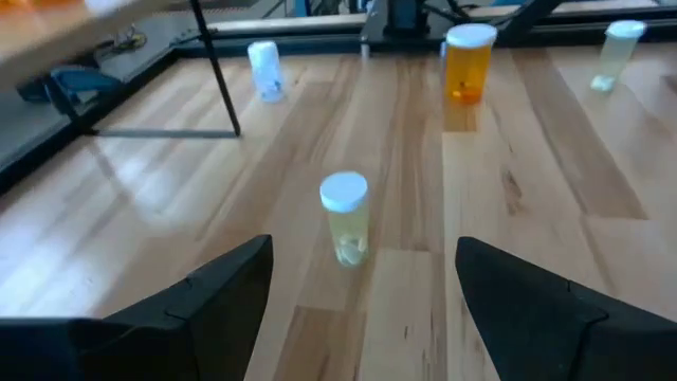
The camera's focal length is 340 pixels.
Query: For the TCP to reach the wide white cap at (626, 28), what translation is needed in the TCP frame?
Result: Right by 25.0 centimetres, up by 9.2 centimetres, forward by 24.8 centimetres.
